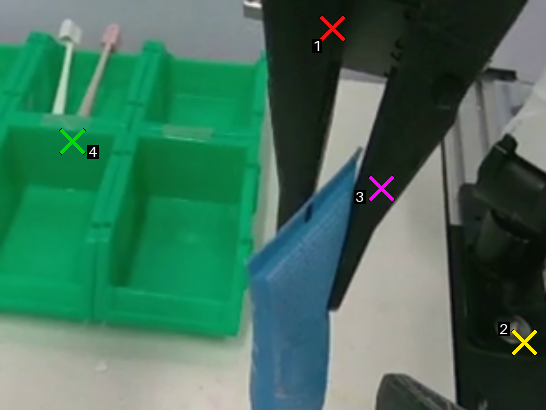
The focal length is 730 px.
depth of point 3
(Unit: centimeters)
About 20.6cm from the camera.
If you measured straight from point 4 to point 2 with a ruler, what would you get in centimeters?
Estimated: 43.9cm.
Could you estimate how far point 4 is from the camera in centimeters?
67.3cm, roughly.
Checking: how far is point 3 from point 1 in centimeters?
roughly 4.7cm
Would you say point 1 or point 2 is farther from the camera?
Point 2 sits farther back.
